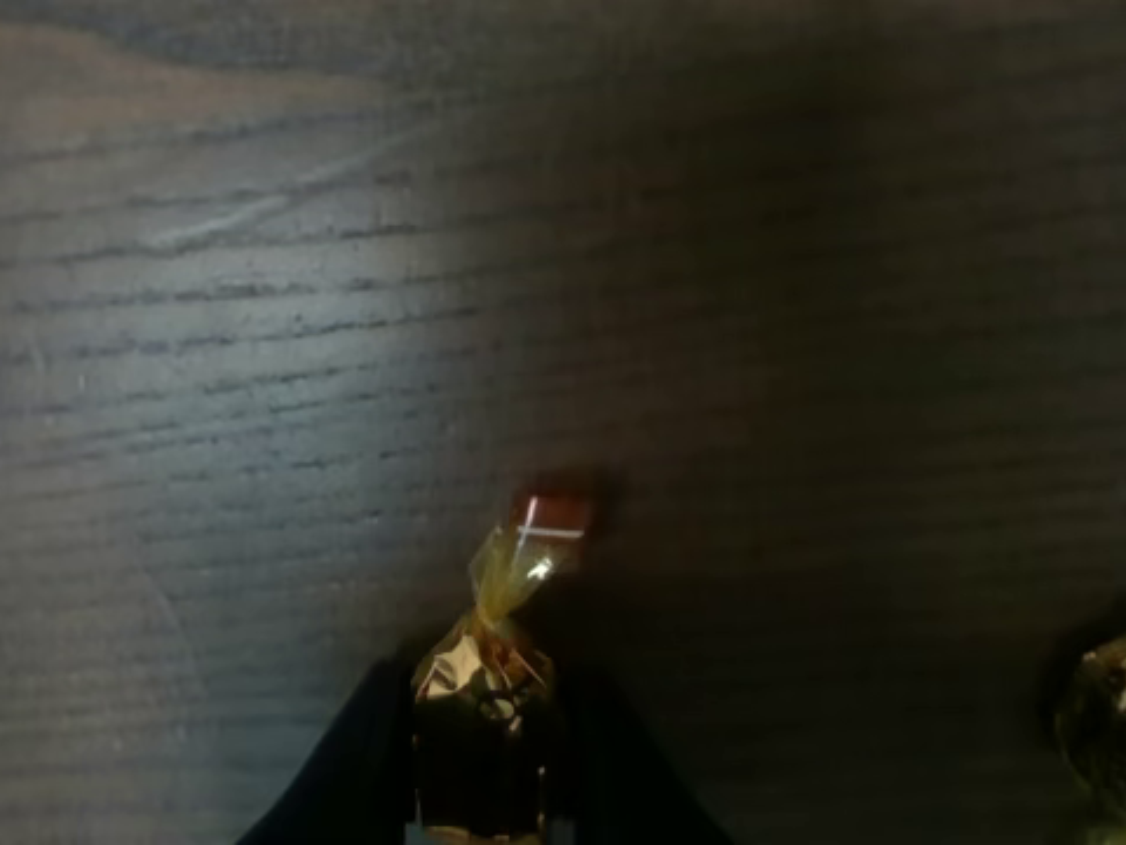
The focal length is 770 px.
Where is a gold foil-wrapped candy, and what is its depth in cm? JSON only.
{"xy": [486, 679], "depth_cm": 8.5}
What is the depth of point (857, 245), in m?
0.087
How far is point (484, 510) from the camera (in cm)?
9.3
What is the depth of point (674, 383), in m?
0.091
